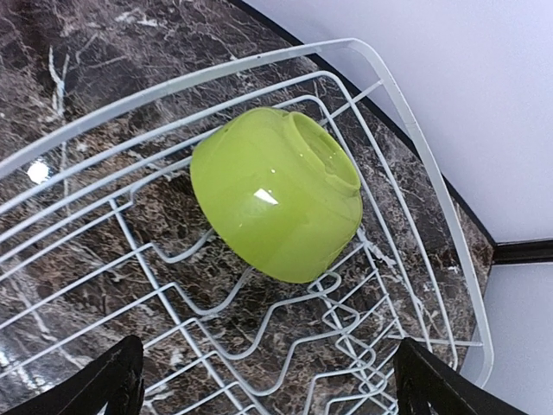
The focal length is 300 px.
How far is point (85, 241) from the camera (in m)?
0.19
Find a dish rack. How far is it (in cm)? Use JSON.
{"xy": [67, 220], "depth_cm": 18.3}
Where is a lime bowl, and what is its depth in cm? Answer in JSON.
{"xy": [275, 183], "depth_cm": 14.1}
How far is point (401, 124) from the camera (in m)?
0.36
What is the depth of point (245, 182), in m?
0.14
